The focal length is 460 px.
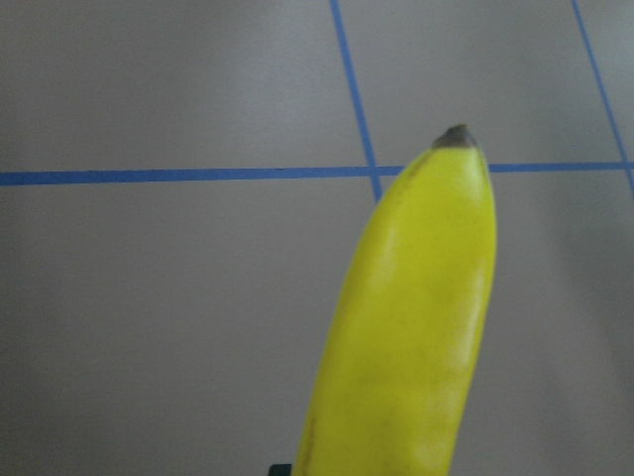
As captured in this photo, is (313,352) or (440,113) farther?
(440,113)

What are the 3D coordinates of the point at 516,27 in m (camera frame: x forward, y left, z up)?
(0.585, -0.255, 0.271)

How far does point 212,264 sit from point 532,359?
34.0cm

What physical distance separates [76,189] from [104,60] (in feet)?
0.370

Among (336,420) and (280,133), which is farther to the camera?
(280,133)

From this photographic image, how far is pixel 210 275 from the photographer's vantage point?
1.214ft

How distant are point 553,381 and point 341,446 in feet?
1.460

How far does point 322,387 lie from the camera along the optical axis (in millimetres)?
125

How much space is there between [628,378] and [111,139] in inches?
23.26

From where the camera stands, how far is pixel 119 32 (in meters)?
0.386

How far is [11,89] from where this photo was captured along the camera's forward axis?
13.56 inches

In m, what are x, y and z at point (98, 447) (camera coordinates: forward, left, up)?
(0.315, 0.150, -0.143)

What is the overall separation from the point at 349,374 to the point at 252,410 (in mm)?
265

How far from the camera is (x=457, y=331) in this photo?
11.9 cm

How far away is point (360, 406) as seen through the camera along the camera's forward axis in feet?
0.381

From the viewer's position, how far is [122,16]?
39.0 cm

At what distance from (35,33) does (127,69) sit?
71 millimetres

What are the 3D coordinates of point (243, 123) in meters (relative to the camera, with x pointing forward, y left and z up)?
(0.411, 0.066, 0.104)

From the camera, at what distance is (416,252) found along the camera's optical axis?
123 millimetres

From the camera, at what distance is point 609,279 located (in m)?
0.546

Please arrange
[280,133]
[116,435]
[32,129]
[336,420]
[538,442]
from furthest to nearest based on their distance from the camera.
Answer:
[538,442]
[280,133]
[32,129]
[116,435]
[336,420]

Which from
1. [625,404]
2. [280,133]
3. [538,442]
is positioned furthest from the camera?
[625,404]
